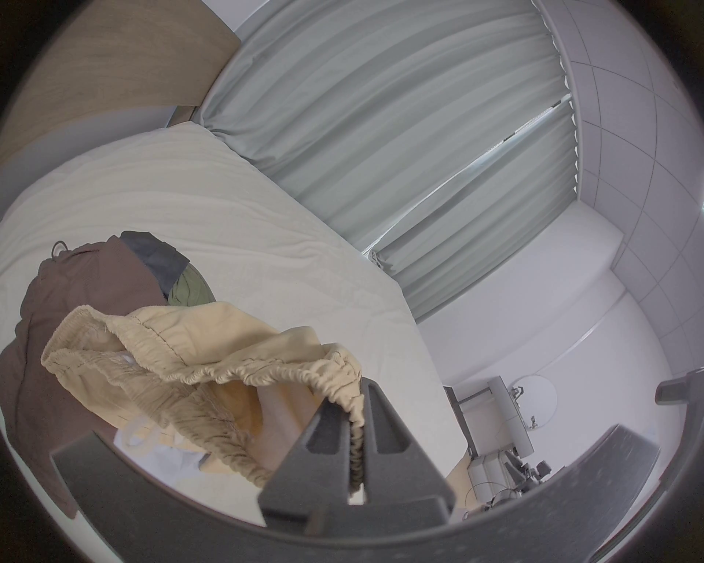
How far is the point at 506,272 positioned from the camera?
1.844 meters

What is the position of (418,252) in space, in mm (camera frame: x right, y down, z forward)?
(576, -256, 1578)

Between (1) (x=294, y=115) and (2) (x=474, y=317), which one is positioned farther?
(2) (x=474, y=317)

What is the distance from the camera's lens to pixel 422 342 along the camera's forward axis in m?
1.333

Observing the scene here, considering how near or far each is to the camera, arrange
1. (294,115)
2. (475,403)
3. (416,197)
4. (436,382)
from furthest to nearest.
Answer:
(475,403), (416,197), (436,382), (294,115)

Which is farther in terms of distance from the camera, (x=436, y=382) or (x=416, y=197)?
(x=416, y=197)

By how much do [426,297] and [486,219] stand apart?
39.83 inches

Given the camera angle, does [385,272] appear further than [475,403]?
No

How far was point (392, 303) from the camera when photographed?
1302 mm

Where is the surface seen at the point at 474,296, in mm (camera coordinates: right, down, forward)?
(1459, 171, 2021)

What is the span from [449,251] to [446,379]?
1515 millimetres

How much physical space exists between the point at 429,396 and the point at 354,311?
2.030ft

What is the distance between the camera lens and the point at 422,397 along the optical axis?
2.573ft

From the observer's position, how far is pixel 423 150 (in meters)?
0.994

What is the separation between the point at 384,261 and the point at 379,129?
97.9 centimetres

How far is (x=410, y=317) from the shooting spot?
4.825 feet

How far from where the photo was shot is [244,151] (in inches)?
32.24

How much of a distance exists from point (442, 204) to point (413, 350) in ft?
3.453

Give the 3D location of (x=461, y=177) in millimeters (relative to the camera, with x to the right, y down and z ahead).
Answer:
(793, -757, 1149)

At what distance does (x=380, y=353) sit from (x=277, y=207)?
31.87 inches

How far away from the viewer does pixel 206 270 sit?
0.366 m

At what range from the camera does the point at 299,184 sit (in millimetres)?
1056

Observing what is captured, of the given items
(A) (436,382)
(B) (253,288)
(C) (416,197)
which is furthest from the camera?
(C) (416,197)
